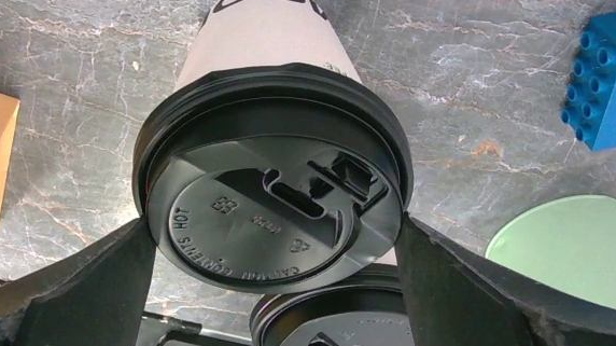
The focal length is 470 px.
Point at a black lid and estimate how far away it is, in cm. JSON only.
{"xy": [273, 171], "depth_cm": 12.9}
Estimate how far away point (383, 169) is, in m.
0.13
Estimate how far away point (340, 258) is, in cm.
14.8
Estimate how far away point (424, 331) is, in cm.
12.0
